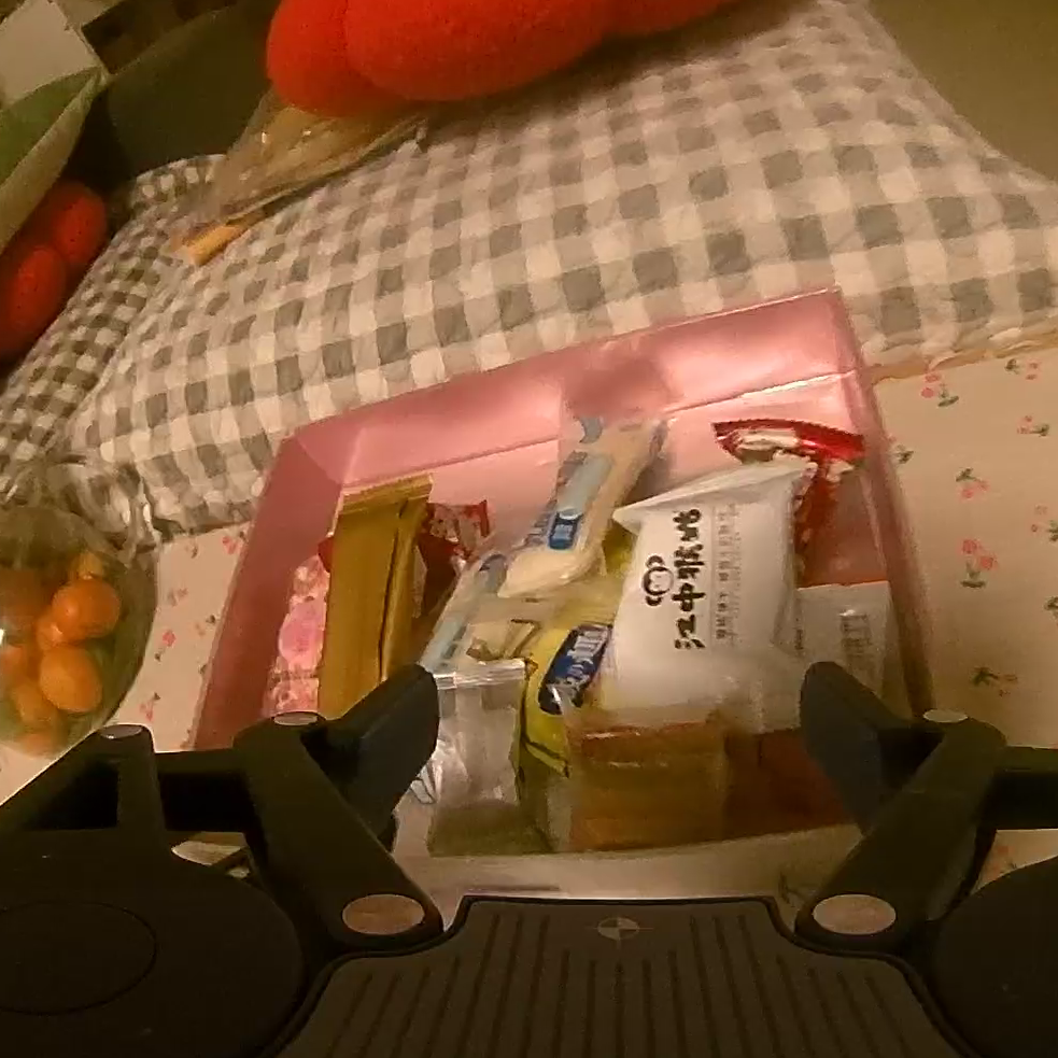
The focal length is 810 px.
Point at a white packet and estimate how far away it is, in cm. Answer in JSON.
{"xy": [705, 620], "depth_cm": 21.9}
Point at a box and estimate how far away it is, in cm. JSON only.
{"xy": [484, 436], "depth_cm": 35.3}
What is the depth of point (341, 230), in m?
0.406
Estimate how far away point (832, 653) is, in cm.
22.0
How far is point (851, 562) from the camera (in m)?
0.263
